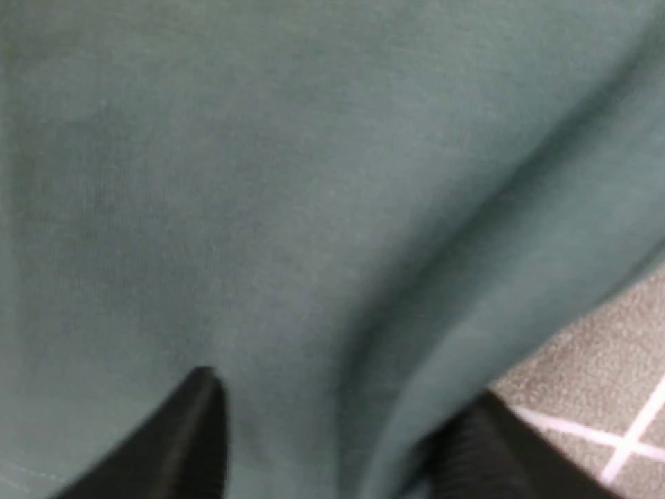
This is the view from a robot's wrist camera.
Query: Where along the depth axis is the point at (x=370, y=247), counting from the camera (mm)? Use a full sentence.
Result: Seen from the camera, the point at (x=370, y=247) lies at a depth of 109 mm.
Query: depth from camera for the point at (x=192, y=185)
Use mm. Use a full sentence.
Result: The distance between the camera and the point at (x=192, y=185) comes out to 111 mm.
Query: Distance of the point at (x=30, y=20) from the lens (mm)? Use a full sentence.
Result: The estimated depth of the point at (x=30, y=20) from the camera is 102 mm.
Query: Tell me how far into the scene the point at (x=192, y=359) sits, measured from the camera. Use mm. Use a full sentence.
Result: The picture puts the point at (x=192, y=359) at a depth of 127 mm.
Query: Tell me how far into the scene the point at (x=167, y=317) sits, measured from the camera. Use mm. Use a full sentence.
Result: The point at (x=167, y=317) appears at a camera distance of 123 mm.
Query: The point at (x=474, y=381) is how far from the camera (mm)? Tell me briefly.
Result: The scene depth at the point at (x=474, y=381) is 105 mm.
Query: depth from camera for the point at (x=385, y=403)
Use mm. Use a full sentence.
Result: The point at (x=385, y=403) has a depth from the camera of 111 mm.
